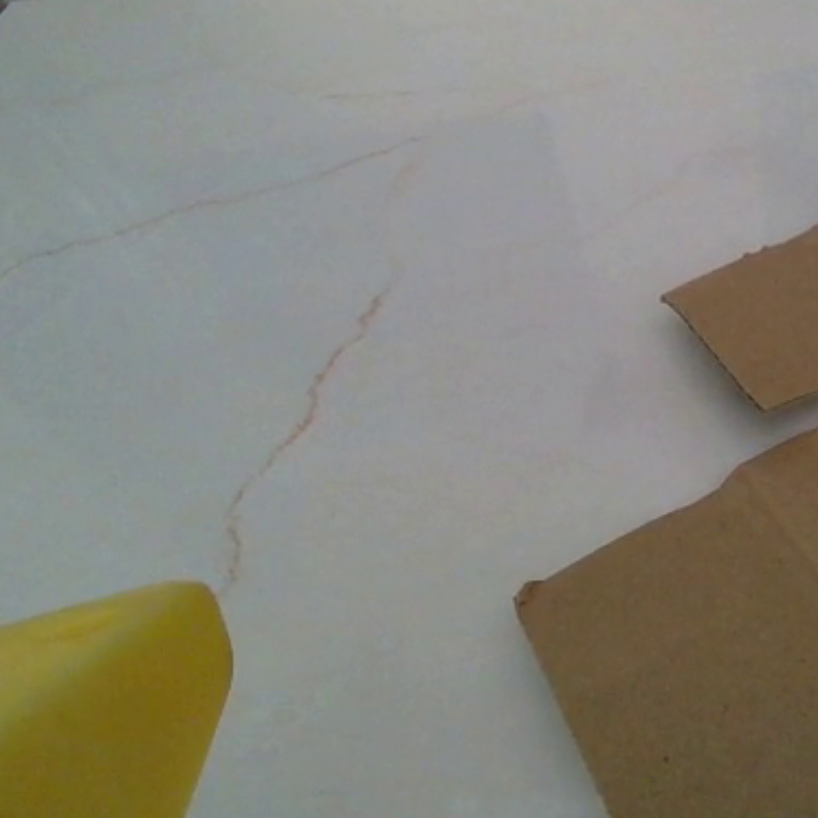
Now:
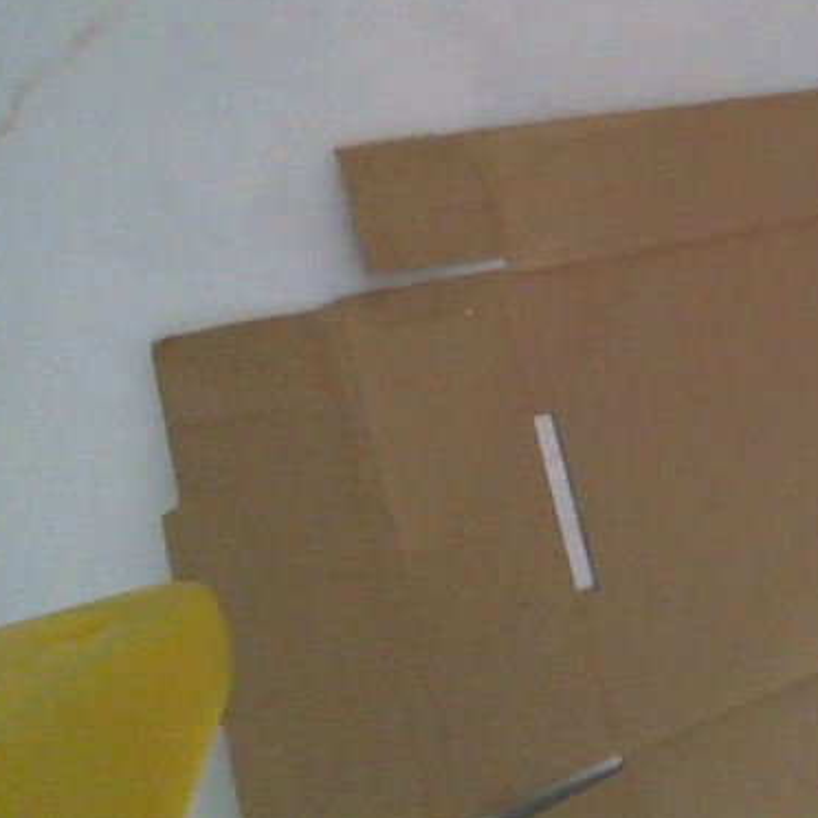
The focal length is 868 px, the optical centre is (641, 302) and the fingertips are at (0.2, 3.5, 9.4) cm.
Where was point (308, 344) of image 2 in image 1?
[721, 538]
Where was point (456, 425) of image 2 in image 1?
out of view
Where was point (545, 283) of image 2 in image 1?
out of view
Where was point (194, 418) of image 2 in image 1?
[599, 686]
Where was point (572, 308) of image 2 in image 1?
out of view
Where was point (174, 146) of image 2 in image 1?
[482, 372]
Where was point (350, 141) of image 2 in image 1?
[677, 285]
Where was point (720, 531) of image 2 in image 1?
out of view
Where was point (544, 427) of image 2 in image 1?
out of view
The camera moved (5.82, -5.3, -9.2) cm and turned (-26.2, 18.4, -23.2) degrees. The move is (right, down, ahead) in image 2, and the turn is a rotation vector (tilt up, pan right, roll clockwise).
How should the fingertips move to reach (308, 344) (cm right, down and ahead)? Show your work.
Same point in image 1: (721, 538)
Lens distortion: small
With the camera's turn undone = (721, 538) rotated by (26.2, -18.4, 23.2) degrees = (422, 96)
Parallax in y = 96 - 344 = -248 px
Pixels from centre = 96 - 302 = -206 px
Depth = (focal length * move down - pixels from centre * move ahead) / parallax = (868 * (-5.3) - (-206) * (-9.2)) / (-248) = (-4600.4 - 1895.2) / (-248) = -6495.6 / (-248) = 26.2 cm
Right of the camera = (x - centre x) * depth / focal length = (308 - 641) * 26.2 / 868 = -10.1 cm
Down from the camera = (y - centre y) * depth / focal length = (344 - 302) * 26.2 / 868 = 1.3 cm
Offset = (right, down, depth) - fingertips = (-10.1, 1.3, 26.2) - (0.2, 3.5, 9.4) = (-10.3, -2.2, 16.8) cm
Would the fingertips close on that exact spot? no
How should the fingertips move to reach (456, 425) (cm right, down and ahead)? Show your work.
Same point in image 1: out of view, so can't triangulate
Depth by eye ≈ 27.2 cm
Right of the camera = (x - centre x) * depth / focal length = (456 - 641) * 27.2 / 868 = -5.8 cm
Down from the camera = (y - centre y) * depth / focal length = (425 - 302) * 27.2 / 868 = 3.9 cm
Offset = (right, down, depth) - fingertips = (-5.8, 3.9, 27.2) - (0.2, 3.5, 9.4) = (-6.0, 0.4, 17.8) cm
Would the fingertips close on that exact spot? no
